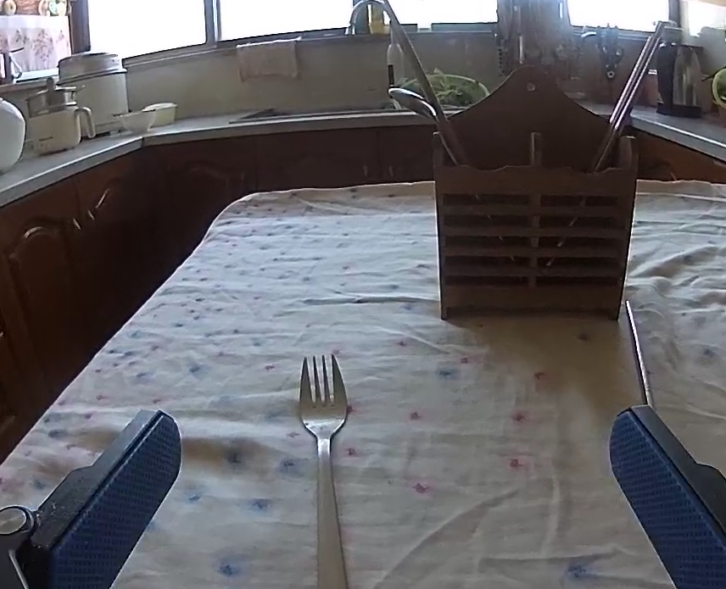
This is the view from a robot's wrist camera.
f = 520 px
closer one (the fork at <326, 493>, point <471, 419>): The fork at <326, 493>.
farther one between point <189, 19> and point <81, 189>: Point <189, 19>.
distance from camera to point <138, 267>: 1.4 m.
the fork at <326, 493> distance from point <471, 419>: 0.1 m.
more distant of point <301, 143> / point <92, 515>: Point <301, 143>.
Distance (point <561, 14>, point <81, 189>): 1.6 m.
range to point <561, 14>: 1.5 m.
